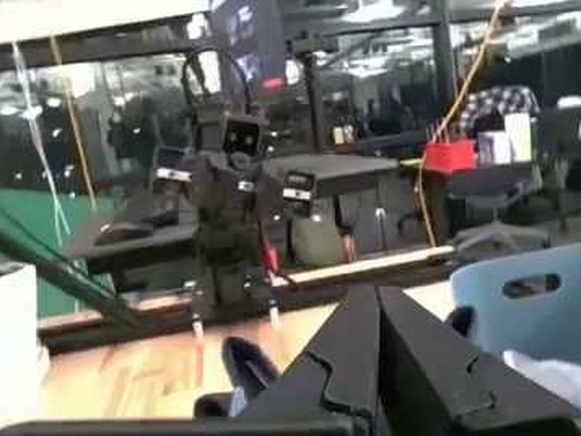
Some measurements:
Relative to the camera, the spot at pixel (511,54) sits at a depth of 3.69 m.
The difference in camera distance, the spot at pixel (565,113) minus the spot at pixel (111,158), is -0.82 m.
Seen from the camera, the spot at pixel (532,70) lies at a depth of 3.72 m.
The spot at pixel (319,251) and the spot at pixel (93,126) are 1.66 m apart.
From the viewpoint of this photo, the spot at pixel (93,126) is 3.42 m away.
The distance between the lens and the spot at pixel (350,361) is 0.07 m.
